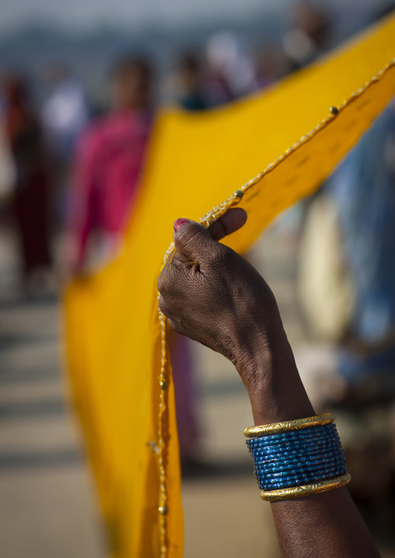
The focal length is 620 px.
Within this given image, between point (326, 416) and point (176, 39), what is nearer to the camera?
point (326, 416)

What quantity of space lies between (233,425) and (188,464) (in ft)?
1.84

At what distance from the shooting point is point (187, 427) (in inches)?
121

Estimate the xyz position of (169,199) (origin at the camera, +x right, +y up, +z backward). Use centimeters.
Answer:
(-8, 22, -172)

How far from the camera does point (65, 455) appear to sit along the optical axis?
11.1 feet

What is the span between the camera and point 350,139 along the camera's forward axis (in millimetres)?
1167

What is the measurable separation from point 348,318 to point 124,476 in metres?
1.32

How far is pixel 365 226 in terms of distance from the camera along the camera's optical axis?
2486 millimetres

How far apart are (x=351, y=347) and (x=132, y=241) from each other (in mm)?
1062

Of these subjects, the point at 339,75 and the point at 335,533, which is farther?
the point at 339,75

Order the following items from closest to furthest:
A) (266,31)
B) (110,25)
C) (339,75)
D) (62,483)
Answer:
(339,75) < (62,483) < (266,31) < (110,25)

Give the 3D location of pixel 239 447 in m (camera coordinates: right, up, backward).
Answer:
(0.23, -0.89, -3.29)

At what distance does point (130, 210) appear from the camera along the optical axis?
2.70m

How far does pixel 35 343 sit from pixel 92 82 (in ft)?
64.7

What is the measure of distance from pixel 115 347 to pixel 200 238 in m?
0.94

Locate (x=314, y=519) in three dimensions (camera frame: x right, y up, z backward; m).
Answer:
(0.14, -0.29, -0.75)

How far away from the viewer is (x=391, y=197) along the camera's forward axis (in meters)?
2.46

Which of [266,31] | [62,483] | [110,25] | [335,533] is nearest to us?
[335,533]

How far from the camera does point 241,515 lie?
8.70 feet

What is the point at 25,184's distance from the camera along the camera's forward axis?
23.0 ft

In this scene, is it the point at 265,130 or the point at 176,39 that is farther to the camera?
the point at 176,39

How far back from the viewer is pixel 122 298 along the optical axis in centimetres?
176

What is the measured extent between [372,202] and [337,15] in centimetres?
1721
